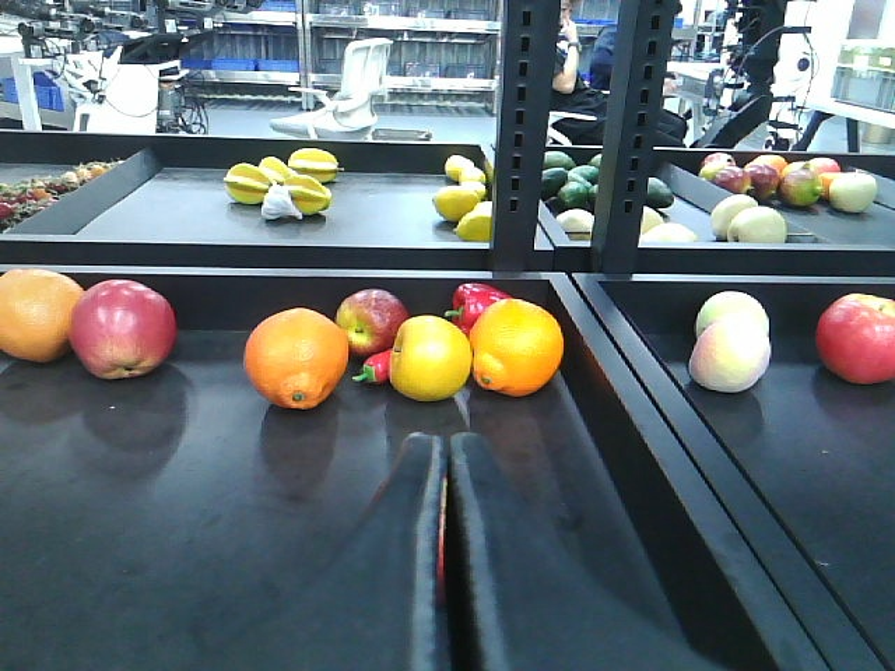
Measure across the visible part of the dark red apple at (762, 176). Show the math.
True span ≈ 7.6 cm
Edge pixels: (759, 164), (768, 199)
Span in the image = √((768 − 759)² + (199 − 164)²) = 36 px
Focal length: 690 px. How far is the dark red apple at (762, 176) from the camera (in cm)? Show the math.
Distance from the camera = focal length × true span / span in the image = 690 × 7.6 / 36 = 145.7 cm
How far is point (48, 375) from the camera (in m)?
0.711
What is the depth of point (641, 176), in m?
0.817
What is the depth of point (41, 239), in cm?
86.9
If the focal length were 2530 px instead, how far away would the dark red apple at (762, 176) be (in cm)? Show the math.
Distance from the camera = focal length × true span / span in the image = 2530 × 7.6 / 36 = 534.1 cm
